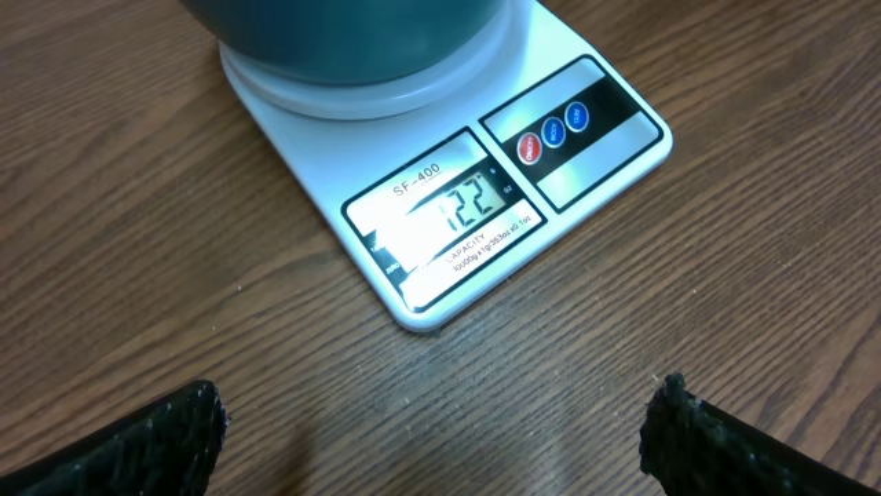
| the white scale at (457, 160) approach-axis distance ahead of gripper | 4.7 in |
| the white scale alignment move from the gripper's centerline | 0.3 in right and 0.9 in up |
